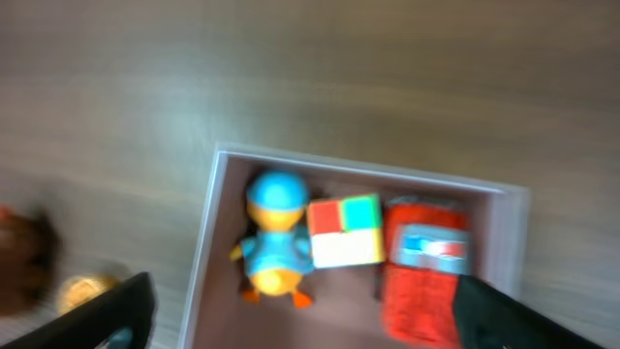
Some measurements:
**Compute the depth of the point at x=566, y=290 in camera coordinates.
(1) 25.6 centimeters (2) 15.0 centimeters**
(1) 25.6 centimeters

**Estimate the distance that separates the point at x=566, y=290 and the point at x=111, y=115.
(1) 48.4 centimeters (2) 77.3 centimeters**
(1) 48.4 centimeters

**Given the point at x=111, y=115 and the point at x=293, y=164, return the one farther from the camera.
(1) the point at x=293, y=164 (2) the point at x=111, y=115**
(2) the point at x=111, y=115

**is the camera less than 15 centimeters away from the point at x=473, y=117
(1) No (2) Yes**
(1) No

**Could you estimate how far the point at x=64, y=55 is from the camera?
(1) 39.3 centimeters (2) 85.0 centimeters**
(1) 39.3 centimeters

